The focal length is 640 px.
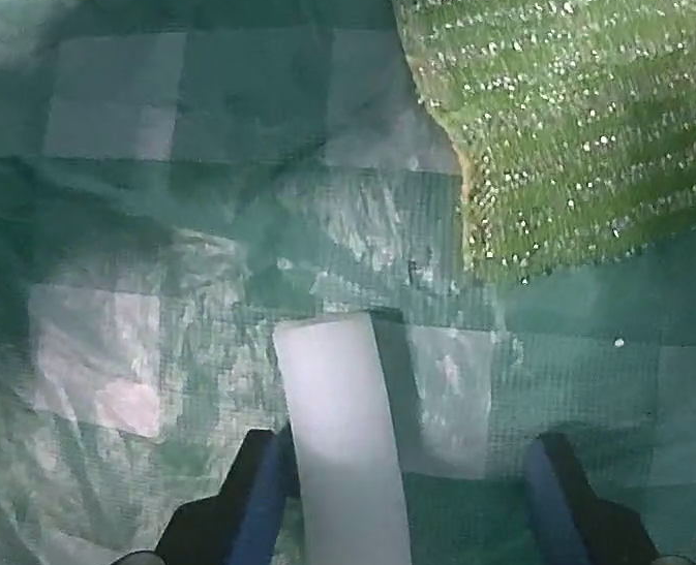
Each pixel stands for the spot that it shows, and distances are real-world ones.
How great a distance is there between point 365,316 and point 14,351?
8.7 centimetres

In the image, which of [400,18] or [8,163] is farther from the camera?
[8,163]

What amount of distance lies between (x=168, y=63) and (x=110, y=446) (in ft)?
0.286

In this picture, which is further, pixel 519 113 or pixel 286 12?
pixel 286 12

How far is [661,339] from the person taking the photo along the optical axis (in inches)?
4.58

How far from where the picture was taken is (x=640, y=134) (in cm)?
10.6

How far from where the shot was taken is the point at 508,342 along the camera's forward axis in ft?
0.399

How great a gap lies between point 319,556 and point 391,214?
0.070 m

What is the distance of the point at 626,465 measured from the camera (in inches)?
4.61

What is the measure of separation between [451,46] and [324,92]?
29 mm

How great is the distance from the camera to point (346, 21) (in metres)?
0.127

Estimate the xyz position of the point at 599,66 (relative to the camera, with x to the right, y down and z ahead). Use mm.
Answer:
(46, -40, 107)

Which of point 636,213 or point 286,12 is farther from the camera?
point 286,12

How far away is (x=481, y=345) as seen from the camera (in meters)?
0.122

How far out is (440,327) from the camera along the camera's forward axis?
0.406 feet

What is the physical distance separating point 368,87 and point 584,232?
5.2cm

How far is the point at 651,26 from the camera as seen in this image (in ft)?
0.349

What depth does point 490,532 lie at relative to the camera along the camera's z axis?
12.1 cm

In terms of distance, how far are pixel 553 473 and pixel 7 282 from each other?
128mm

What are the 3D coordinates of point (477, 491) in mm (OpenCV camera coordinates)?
(26, 42, 122)

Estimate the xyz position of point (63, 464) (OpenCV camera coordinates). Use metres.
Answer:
(-0.068, 0.043, 0.137)
